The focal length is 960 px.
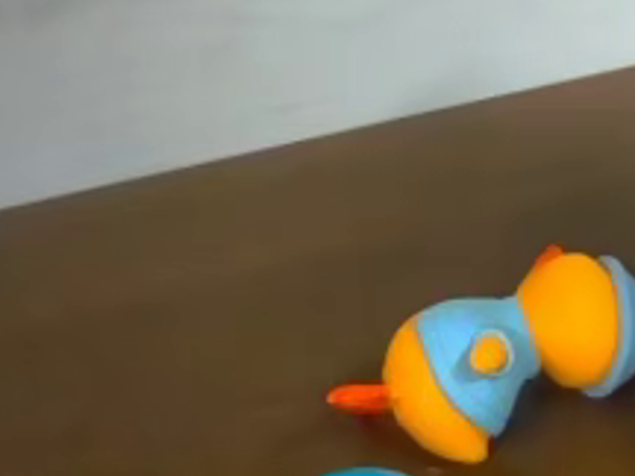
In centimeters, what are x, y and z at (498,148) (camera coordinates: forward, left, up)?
(55.9, -10.7, 5.3)

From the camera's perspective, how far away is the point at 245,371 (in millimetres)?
440

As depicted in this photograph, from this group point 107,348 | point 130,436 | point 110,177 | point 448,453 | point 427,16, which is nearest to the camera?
point 448,453

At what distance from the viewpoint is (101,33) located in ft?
1.988

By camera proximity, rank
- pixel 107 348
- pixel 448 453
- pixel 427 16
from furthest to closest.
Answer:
pixel 427 16, pixel 107 348, pixel 448 453

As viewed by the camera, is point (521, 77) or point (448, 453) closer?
point (448, 453)

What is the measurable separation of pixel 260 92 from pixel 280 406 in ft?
0.882

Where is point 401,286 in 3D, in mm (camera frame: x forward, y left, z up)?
(463, -41, -23)

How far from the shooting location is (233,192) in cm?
59.8

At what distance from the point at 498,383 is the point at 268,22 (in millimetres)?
341

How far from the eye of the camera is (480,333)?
0.329 m

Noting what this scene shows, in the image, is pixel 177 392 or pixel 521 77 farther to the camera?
pixel 521 77

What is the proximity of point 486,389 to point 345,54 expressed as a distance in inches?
13.09

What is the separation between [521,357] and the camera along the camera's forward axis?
331 millimetres

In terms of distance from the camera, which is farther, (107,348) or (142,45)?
(142,45)

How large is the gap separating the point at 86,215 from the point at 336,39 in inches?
7.33

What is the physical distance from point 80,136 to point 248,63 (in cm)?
11.5

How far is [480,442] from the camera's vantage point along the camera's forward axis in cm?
33.5

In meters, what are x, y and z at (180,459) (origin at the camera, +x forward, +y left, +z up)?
(0.399, 0.051, -0.087)

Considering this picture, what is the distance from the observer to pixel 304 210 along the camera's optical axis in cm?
55.6

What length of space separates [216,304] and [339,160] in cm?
14.9

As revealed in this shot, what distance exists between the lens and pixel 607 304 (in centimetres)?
33.5

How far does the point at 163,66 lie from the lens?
2.021ft
